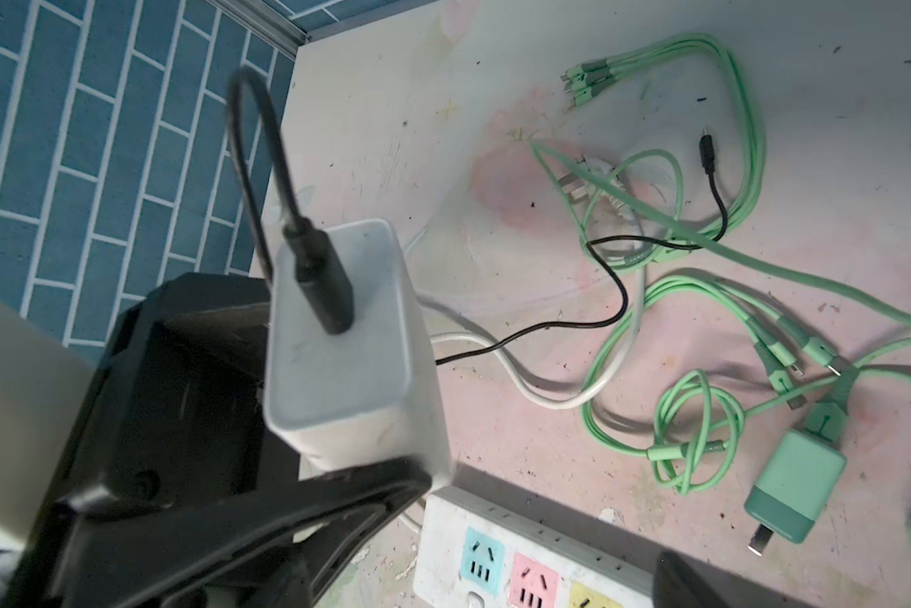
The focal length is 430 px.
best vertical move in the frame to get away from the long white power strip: up
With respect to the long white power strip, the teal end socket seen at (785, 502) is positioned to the right in the frame.
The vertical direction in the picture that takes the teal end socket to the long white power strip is down.
